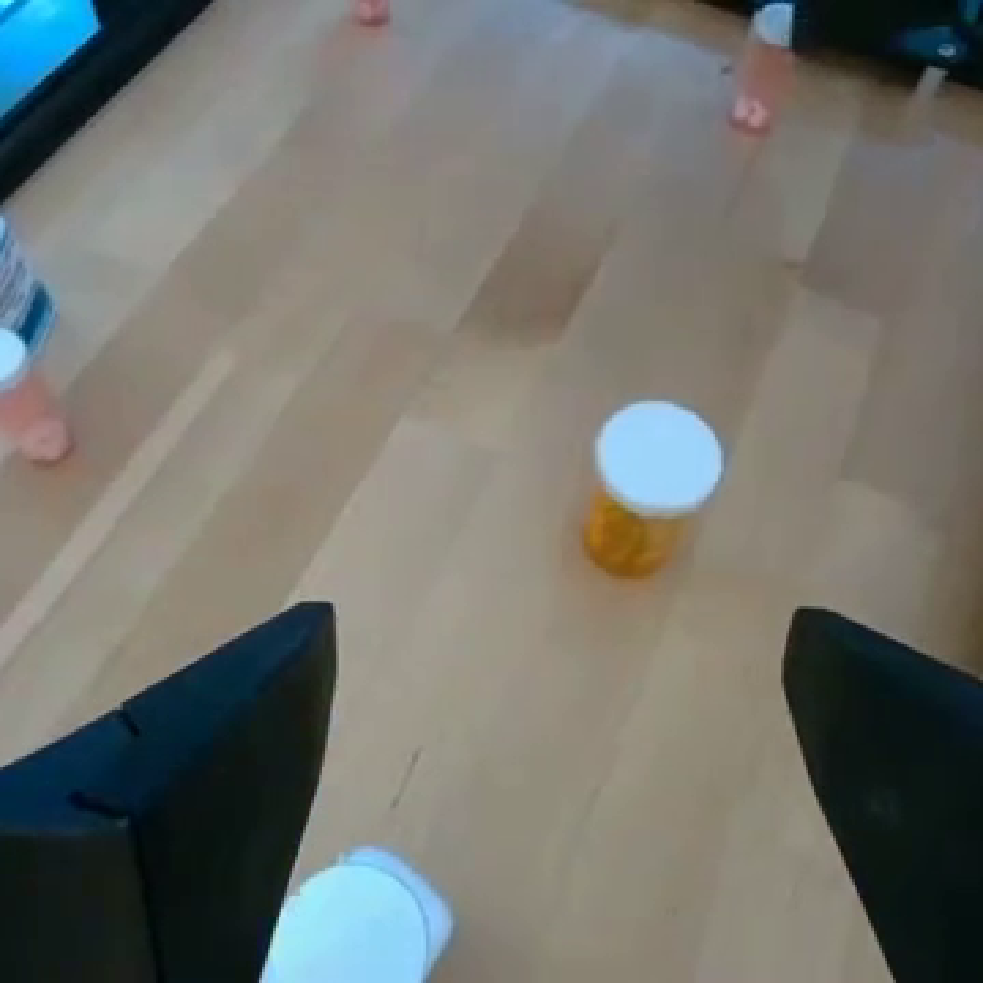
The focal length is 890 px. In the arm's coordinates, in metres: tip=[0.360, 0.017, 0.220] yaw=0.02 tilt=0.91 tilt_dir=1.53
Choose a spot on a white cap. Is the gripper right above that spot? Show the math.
White cap: at (353, 924)
Spot straight below the gripper: (465, 907)
Offset right in the image ≈ -0.032 m
Offset up in the image ≈ -0.014 m
Image right, in the arm's axes = (cos(yaw), sin(yaw)) = (cos(0.02), sin(0.02)) = (1.000, 0.020)
Image up, in the arm's axes = (-sin(yaw), cos(yaw)) = (-0.020, 1.000)
Move = offset right · image right + offset up · image up = -0.032 · (1.000, 0.020) + (-0.014) · (-0.020, 1.000) = (-0.032, -0.015) m
Target = tip + move = (0.360, 0.017) + (-0.032, -0.015) = (0.328, 0.002) m
Distance to move = √((-0.032)² + (-0.015)²) = 0.035 m
Lined up (within 0.02 m)? 0.035 ≥ 0.02, so no
